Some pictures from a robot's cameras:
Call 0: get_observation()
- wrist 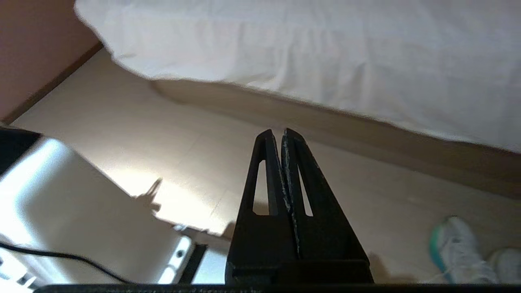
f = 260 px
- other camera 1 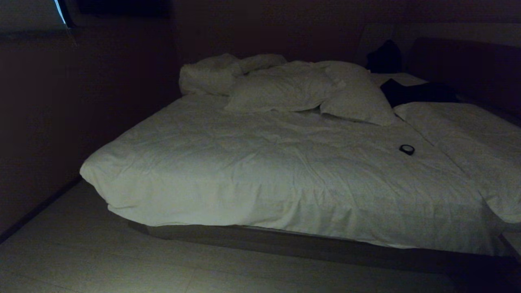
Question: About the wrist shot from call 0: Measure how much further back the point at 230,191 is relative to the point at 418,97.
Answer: about 16.9 in

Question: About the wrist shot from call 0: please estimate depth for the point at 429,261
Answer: about 30.0 in

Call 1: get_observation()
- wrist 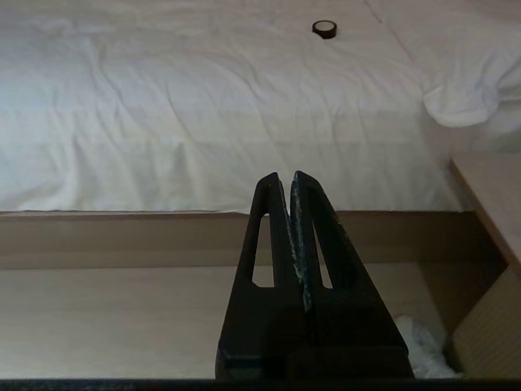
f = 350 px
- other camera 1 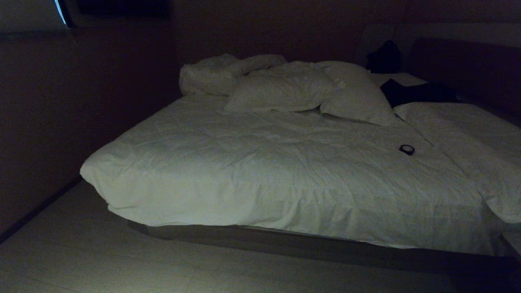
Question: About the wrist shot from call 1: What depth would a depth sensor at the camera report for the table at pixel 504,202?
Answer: about 19.6 in

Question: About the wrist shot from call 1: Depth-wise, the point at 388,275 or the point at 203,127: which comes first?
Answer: the point at 203,127

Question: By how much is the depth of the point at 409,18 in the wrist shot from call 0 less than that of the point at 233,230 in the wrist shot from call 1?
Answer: 13.2 in

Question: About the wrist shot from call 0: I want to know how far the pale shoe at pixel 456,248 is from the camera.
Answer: about 29.9 in

